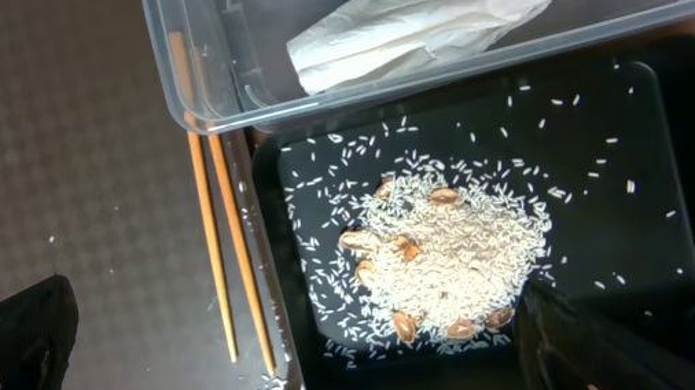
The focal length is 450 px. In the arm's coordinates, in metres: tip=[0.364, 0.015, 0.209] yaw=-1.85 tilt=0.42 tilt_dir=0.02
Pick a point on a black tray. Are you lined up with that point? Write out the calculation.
Black tray: pixel (616, 234)
Spot straight below the gripper: (332, 197)
Offset right in the image ≈ 0.183 m
Offset up in the image ≈ -0.020 m
Image right, in the arm's axes = (cos(yaw), sin(yaw)) = (cos(-1.85), sin(-1.85)) = (-0.276, -0.961)
Image up, in the arm's axes = (-sin(yaw), cos(yaw)) = (0.961, -0.276)
Move = offset right × image right + offset up × image up = 0.183 × (-0.276, -0.961) + (-0.020) × (0.961, -0.276) = (-0.070, -0.170) m
New position = tip + move = (0.364, 0.015) + (-0.070, -0.170) = (0.294, -0.155) m
Length of the move = √((-0.070)² + (-0.170)²) = 0.184 m
Lined up (within 0.02 m)? 0.184 ≥ 0.02, so no
